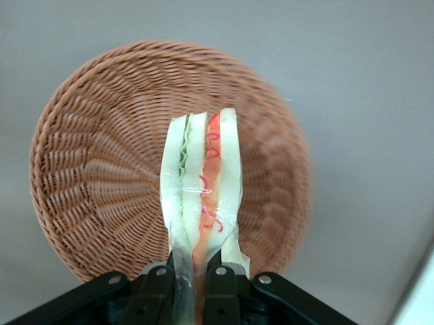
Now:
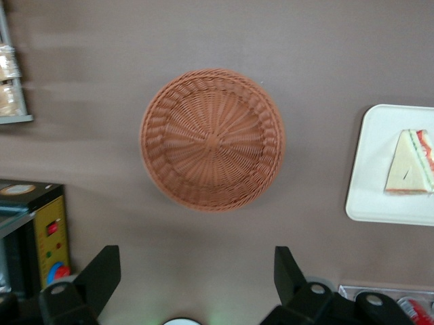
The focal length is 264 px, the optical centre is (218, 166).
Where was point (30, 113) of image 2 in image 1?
out of view
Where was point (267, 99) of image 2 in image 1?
[294, 132]
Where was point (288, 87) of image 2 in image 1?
[334, 121]
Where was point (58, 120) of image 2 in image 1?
out of view
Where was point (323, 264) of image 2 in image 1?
out of view
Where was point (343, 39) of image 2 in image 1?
out of view
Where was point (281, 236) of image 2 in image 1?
out of view
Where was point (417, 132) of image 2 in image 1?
out of view
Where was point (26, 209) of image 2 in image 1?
out of view
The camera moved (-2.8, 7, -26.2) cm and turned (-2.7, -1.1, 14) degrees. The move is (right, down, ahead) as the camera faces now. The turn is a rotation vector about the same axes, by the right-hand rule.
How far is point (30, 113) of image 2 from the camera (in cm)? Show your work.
Match in image 1: out of view, so can't triangulate
Depth by eye ≈ 58.4 cm
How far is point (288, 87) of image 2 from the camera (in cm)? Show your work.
Match in image 1: (334, 121)
Lens distortion: small
Corrected for the turn = (334, 121) rotated by (2.7, 1.1, -14) degrees = (325, 80)
Shift in x = 325 − 288 = 37 px
Pixels from centre = 325 − 218 = 107 px
Depth = (focal length × move right − pixels from centre × move ahead) ÷ shift = (264 × (-2.8) − 107 × (-26.2)) ÷ 37 = (-739.2 − (-2803.4)) ÷ 37 = 2064.2 ÷ 37 = 55.8 cm
